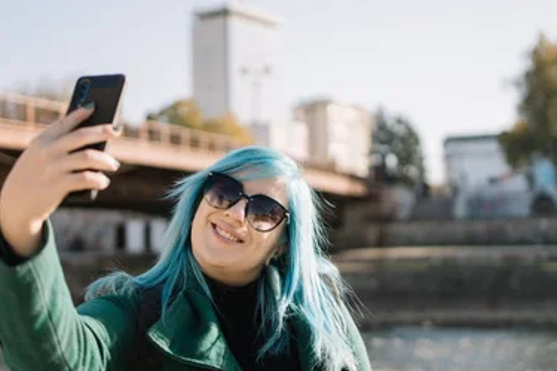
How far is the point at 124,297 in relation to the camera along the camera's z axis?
2.23 meters

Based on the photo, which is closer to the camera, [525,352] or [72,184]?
[72,184]

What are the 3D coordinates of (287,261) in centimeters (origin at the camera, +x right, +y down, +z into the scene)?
(3, 24, 260)

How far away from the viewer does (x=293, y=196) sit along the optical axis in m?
2.53

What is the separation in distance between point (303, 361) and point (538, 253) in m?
33.7

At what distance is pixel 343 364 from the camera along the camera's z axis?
2.36 m

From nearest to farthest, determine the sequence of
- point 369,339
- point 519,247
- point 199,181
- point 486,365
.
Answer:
point 199,181, point 486,365, point 369,339, point 519,247

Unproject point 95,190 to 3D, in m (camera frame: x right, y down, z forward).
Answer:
(-0.36, 0.01, 1.65)

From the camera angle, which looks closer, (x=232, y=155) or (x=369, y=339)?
(x=232, y=155)

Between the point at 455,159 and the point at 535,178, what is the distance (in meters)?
22.9

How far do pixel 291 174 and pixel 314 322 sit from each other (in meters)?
0.46

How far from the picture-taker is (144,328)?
2.15 m

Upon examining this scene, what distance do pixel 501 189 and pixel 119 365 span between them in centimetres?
6068

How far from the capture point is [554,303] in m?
27.0

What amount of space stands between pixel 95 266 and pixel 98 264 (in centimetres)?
78

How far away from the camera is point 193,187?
2.50 metres

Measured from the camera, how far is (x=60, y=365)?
5.76 ft

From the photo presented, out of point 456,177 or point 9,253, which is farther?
point 456,177

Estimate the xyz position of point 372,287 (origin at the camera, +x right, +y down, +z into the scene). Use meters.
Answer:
(3.33, 3.61, 29.36)

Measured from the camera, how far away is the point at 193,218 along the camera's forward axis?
2.47 meters

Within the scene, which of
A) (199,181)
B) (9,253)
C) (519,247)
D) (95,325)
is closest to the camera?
(9,253)

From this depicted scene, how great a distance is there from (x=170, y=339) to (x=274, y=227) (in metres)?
0.50

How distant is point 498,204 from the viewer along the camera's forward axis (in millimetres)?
55799
